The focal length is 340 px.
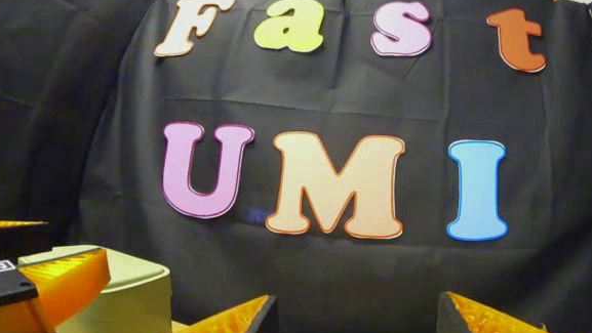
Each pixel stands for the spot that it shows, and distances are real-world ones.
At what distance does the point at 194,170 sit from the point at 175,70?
0.406 meters

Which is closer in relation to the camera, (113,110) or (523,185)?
(523,185)

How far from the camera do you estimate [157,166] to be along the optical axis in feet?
3.285

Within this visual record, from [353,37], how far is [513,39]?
0.545 m

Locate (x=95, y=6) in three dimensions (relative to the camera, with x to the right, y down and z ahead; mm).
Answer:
(-779, -664, 959)

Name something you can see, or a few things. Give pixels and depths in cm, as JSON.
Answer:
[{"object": "bin", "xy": [125, 306], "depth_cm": 39.3}]

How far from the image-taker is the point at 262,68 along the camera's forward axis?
1.010m

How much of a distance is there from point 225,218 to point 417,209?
526mm

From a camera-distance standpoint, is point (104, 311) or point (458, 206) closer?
point (104, 311)

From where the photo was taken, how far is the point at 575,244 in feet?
2.381

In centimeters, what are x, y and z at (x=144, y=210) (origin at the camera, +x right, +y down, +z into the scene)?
(-48.6, 15.1, 98.8)

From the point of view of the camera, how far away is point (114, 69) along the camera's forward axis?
110.5cm

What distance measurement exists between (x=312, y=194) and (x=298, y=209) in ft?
0.198

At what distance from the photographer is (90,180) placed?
1021 millimetres

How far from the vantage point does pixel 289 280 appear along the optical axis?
86.5cm

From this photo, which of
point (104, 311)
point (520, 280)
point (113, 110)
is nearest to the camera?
point (104, 311)

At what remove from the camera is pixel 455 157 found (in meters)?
0.836

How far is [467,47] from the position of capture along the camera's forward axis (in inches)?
35.87
